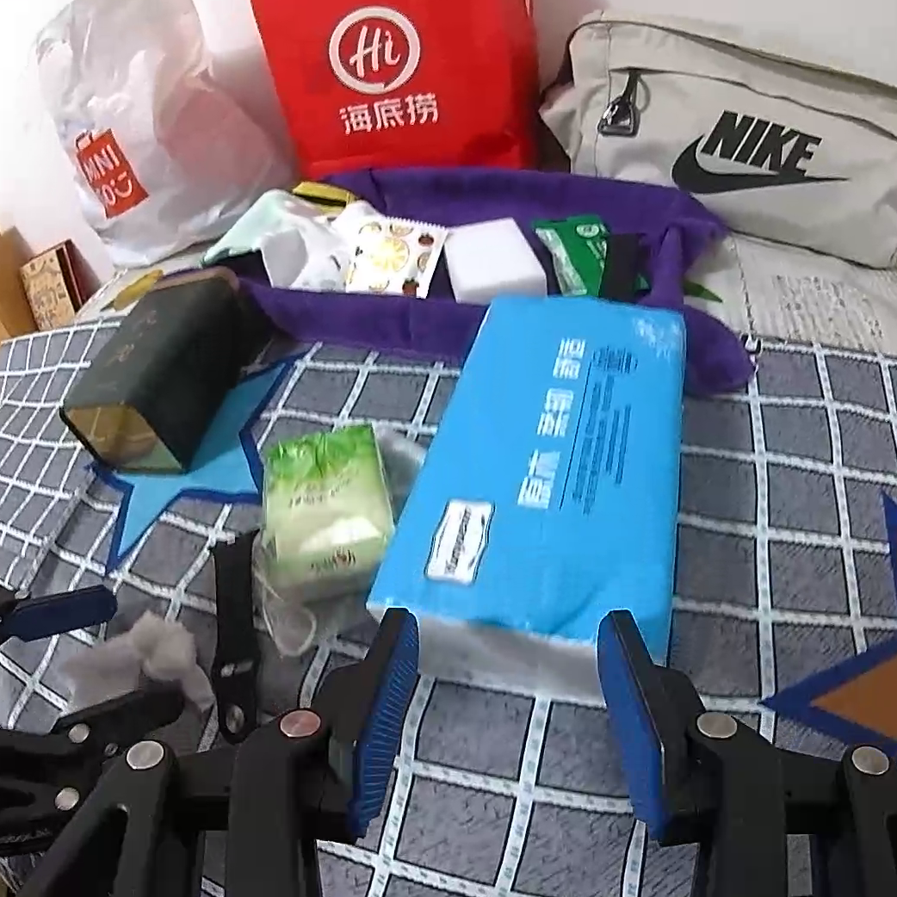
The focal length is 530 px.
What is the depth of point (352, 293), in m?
0.278
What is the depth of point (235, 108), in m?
0.372
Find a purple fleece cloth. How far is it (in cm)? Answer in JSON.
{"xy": [676, 226], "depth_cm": 30.4}
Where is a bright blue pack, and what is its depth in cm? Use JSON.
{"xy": [541, 506], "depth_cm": 15.7}
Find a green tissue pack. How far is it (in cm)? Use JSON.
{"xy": [326, 503], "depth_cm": 20.5}
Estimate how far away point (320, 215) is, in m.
0.347
